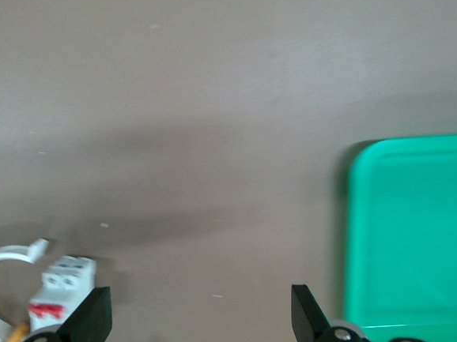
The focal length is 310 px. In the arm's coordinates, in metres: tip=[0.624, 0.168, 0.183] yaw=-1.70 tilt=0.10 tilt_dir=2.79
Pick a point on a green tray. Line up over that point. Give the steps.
Green tray: pixel (408, 288)
Where the gripper would land: (213, 198)
Offset right in the image ≈ 0.234 m
Offset up in the image ≈ -0.116 m
Image right, in the arm's axes = (cos(yaw), sin(yaw)) = (cos(-1.70), sin(-1.70)) = (-0.129, -0.992)
Image up, in the arm's axes = (-sin(yaw), cos(yaw)) = (0.992, -0.129)
Move = offset right × image right + offset up × image up = 0.234 × (-0.129, -0.992) + (-0.116) × (0.992, -0.129) = (-0.145, -0.217) m
Target = tip + move = (0.624, 0.168) + (-0.145, -0.217) = (0.479, -0.049) m
Length of the move = √((-0.145)² + (-0.217)²) = 0.261 m
Already lined up (within 0.02 m)? 0.261 ≥ 0.02, so no
